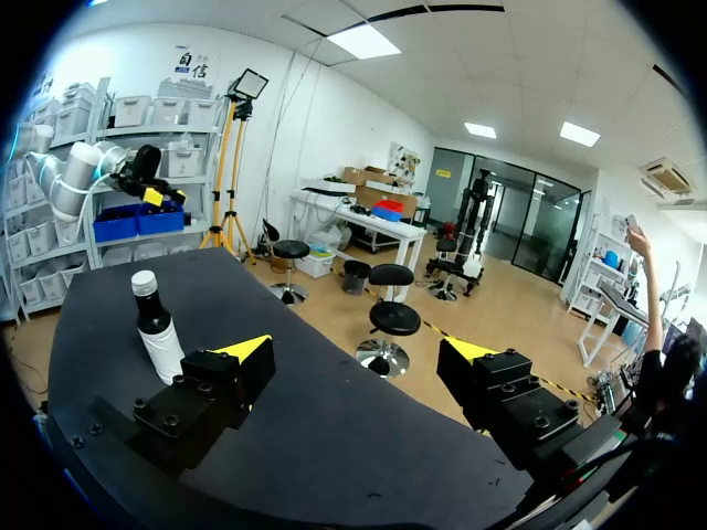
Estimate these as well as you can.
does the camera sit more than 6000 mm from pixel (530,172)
no
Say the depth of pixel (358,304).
approximately 212.6 cm
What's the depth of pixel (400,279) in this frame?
approximately 148.4 cm
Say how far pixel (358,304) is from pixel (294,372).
approximately 176.8 cm
